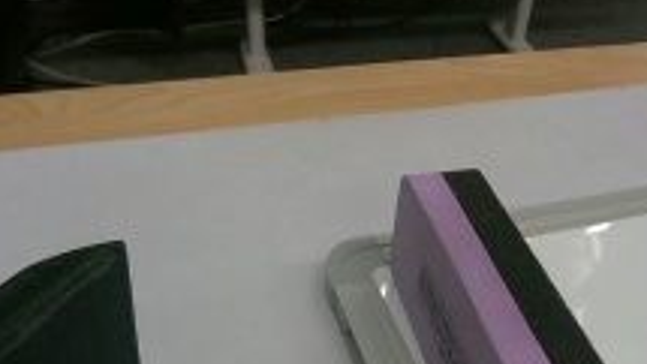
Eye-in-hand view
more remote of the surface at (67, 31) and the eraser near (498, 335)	the surface at (67, 31)
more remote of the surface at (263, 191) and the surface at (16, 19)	the surface at (16, 19)
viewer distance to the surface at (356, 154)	345 mm
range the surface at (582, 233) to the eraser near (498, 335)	132 mm
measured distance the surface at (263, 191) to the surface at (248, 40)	1634 mm
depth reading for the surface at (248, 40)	1895 mm
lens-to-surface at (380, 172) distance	332 mm
